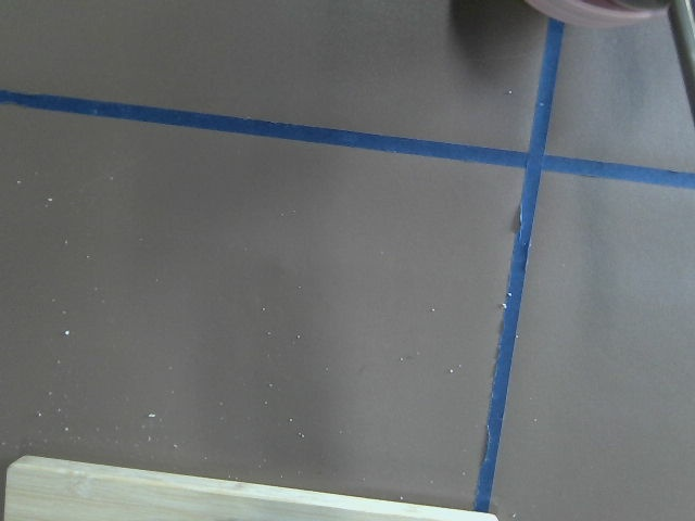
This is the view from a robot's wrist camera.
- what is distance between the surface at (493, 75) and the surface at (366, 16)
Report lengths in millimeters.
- 89 millimeters.
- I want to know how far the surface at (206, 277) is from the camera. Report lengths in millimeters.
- 338 millimeters.
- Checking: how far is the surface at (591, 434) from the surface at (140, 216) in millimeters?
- 337 millimeters.
